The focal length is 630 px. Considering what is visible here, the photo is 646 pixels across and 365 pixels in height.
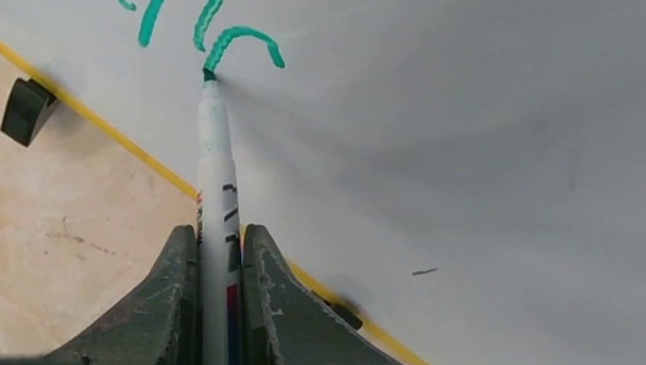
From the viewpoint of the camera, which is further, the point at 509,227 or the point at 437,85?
the point at 509,227

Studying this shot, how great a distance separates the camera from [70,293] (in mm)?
272

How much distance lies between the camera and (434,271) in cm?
20.9

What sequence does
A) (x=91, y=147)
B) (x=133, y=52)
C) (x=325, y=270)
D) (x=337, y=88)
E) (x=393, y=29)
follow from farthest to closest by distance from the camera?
1. (x=91, y=147)
2. (x=325, y=270)
3. (x=133, y=52)
4. (x=337, y=88)
5. (x=393, y=29)

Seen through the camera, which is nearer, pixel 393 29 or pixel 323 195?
pixel 393 29

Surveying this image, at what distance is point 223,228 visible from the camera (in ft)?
0.421

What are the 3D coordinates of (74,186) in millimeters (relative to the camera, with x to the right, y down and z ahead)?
(-109, 2, 262)

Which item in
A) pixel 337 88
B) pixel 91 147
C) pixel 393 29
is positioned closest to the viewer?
pixel 393 29

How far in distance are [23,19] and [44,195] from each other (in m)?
0.086

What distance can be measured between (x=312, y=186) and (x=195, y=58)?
0.057 metres

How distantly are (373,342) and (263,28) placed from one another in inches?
5.73

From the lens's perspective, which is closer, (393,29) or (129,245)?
(393,29)

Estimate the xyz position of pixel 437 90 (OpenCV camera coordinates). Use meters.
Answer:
(0.028, -0.023, 0.158)

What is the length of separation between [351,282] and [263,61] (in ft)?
0.321

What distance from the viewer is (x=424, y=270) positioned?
0.211m

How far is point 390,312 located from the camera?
9.41 inches

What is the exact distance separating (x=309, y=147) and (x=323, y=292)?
7.8cm

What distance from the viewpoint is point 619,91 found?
0.140 metres

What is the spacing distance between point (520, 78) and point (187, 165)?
127 mm

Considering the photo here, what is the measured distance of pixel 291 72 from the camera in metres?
0.173

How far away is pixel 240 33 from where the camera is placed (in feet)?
0.557

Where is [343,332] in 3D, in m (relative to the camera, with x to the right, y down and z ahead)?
(0.002, 0.020, 0.085)

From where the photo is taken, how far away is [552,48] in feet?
0.456
